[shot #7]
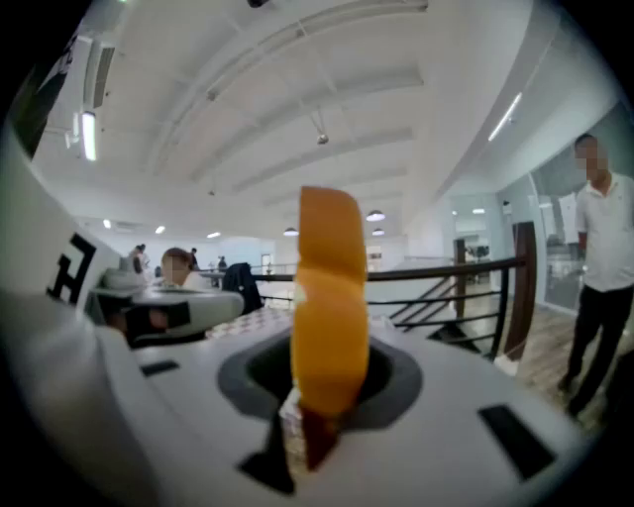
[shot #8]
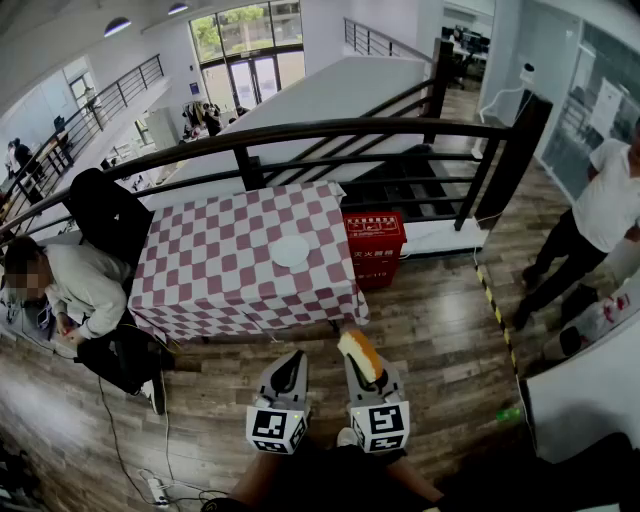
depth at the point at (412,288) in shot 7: 2.04m
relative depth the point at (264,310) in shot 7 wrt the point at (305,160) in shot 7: -2.35m
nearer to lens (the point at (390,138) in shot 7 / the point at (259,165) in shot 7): The point at (390,138) in shot 7
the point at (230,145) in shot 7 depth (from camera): 2.60m
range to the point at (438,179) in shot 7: 1.97m
